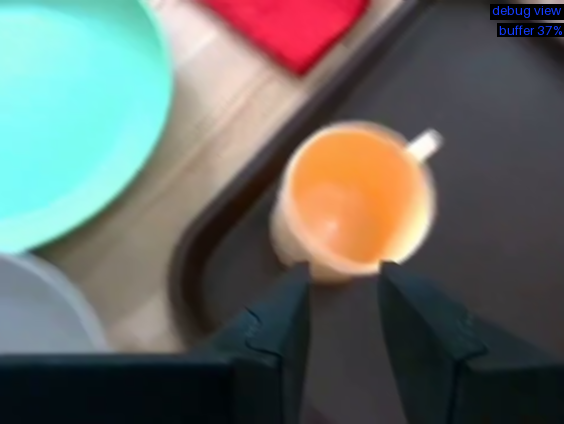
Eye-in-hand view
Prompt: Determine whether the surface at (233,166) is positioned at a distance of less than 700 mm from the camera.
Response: Yep.

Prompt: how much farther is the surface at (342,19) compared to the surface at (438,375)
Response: 277 mm.

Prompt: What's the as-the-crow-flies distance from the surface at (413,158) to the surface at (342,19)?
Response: 190 mm.

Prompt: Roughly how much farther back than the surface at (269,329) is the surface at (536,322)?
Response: 228 mm.

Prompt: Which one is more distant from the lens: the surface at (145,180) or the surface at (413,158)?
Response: The surface at (145,180).

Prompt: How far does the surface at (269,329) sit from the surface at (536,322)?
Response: 319 mm.

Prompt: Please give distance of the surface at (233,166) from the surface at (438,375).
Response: 258 mm.

